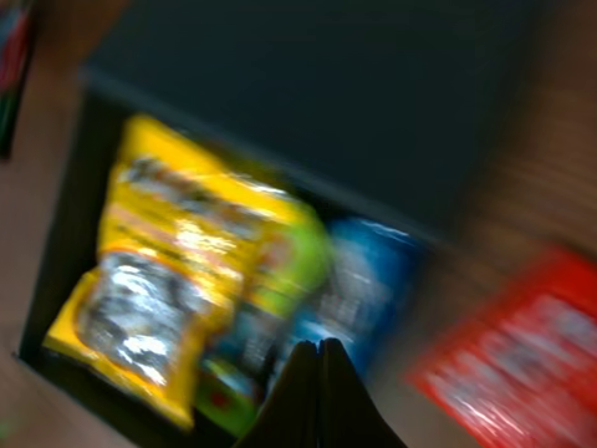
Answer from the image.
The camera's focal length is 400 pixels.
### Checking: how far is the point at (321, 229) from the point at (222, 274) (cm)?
6.6 centimeters

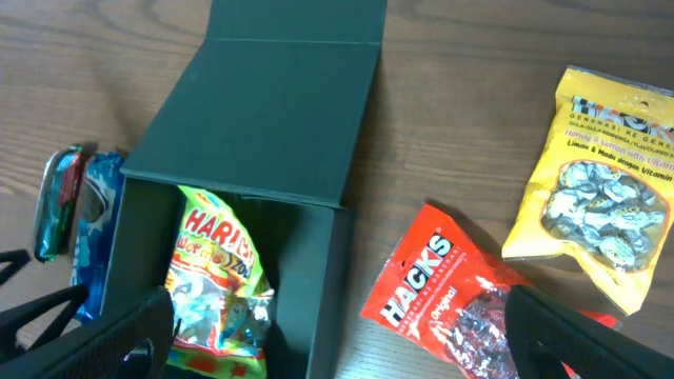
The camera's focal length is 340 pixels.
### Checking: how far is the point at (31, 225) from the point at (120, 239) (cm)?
22.3 centimeters

